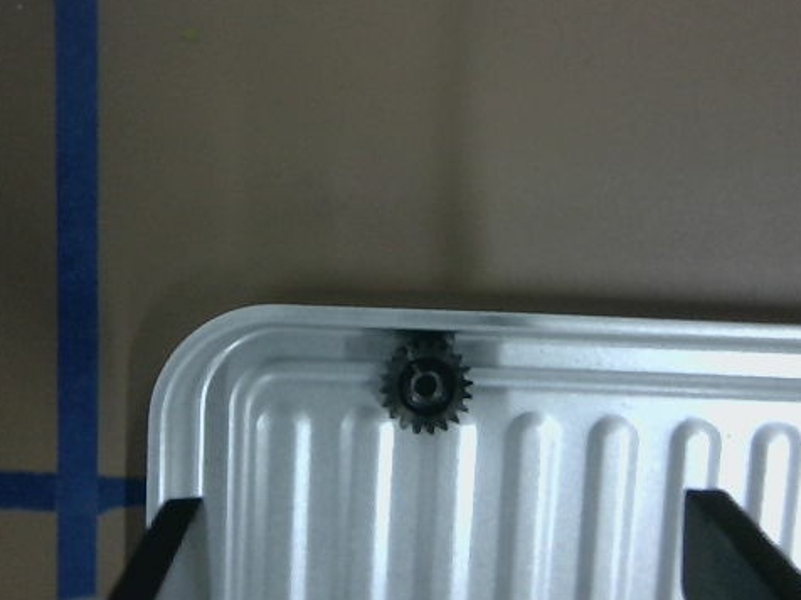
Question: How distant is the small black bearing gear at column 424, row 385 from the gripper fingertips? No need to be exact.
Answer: 3 cm.

